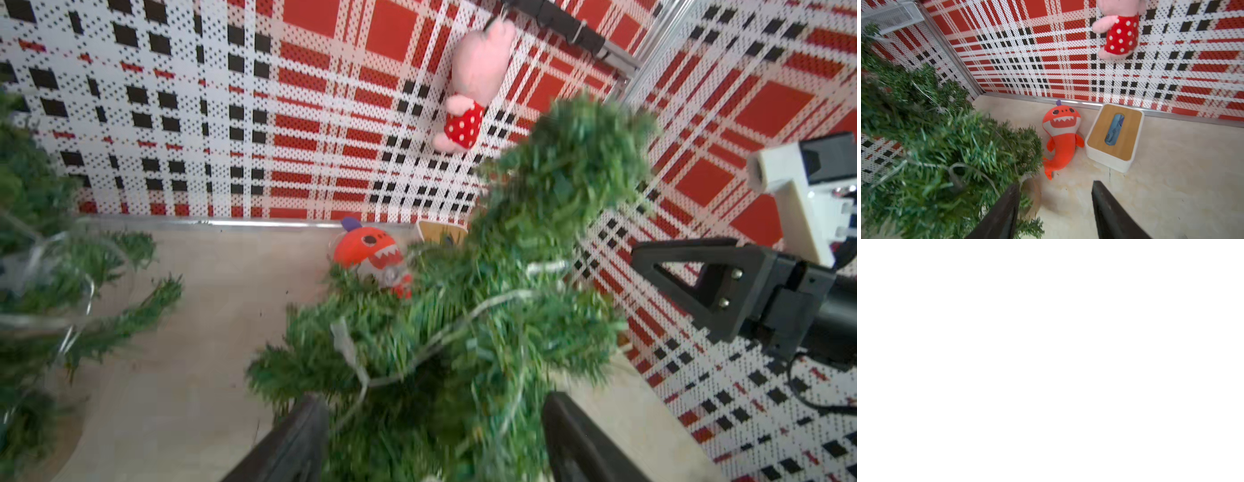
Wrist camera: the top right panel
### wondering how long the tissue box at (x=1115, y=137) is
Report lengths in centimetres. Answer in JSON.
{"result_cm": 18.6}

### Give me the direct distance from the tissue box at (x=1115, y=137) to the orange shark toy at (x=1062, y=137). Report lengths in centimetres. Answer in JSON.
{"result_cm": 15.2}

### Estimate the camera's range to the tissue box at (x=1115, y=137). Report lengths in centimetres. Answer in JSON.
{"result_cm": 37.7}

